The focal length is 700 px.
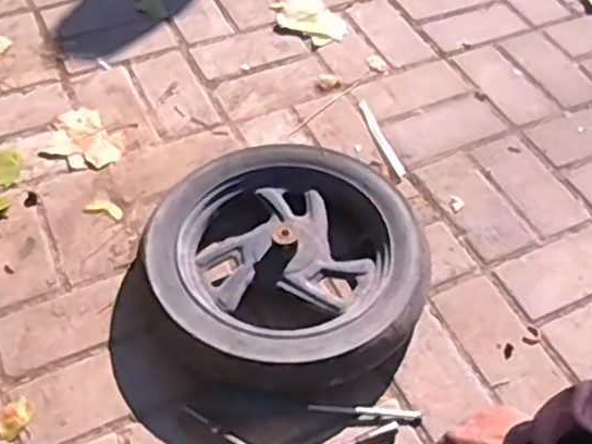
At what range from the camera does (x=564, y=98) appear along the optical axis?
1172 mm

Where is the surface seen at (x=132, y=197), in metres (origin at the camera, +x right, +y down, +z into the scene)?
(-0.234, -0.035, 1.011)

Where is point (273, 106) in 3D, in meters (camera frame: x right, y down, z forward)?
(-0.036, -0.189, 1.142)

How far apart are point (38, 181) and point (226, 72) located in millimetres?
361

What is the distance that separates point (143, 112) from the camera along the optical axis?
3.679ft

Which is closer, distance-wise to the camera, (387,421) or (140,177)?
(387,421)

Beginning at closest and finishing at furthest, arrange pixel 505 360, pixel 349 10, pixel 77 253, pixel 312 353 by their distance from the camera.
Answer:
pixel 312 353
pixel 505 360
pixel 77 253
pixel 349 10

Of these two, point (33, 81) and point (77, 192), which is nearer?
point (77, 192)

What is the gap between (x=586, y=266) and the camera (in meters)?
0.95

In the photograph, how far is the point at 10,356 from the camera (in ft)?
2.78

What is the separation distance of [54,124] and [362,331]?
1.986ft

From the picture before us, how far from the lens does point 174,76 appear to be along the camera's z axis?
1183 millimetres

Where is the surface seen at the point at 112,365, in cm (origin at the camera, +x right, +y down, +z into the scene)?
(-21.7, 17.0, 83.9)

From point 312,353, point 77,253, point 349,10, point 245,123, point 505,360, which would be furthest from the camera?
point 349,10

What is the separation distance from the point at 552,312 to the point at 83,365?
59.1cm

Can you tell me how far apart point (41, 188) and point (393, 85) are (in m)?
0.58

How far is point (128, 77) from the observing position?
46.27 inches

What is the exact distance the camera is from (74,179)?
1.03 metres

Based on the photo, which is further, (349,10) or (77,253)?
(349,10)

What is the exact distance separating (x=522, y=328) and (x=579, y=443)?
0.40 metres

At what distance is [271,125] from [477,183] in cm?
33.1

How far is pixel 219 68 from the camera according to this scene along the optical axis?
1195mm

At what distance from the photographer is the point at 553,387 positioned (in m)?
0.83
